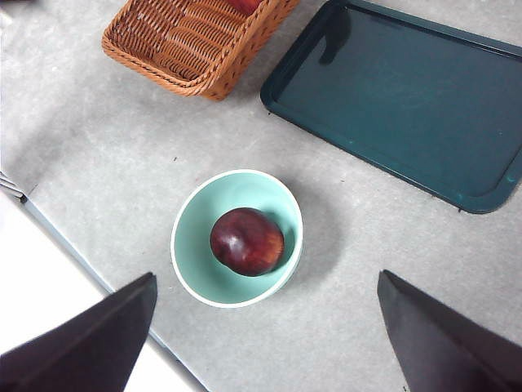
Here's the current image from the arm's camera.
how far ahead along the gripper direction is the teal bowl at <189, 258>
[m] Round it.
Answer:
approximately 0.19 metres
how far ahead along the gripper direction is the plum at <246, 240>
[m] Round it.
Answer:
approximately 0.17 metres
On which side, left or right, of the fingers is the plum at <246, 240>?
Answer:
left
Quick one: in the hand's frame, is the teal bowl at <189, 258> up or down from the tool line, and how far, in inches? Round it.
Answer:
4 inches down
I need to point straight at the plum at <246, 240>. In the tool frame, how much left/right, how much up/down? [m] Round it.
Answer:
0.02 metres left / 0.07 metres down
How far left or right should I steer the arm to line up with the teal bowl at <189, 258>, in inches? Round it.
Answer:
3 inches left
